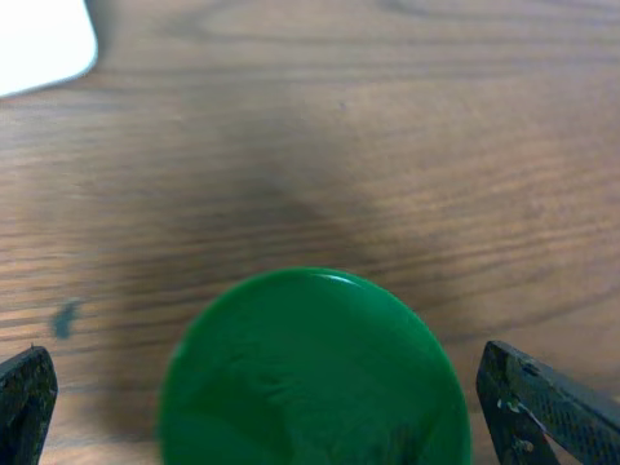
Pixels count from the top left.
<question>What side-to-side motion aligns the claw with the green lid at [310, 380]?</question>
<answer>right 1.1 centimeters</answer>
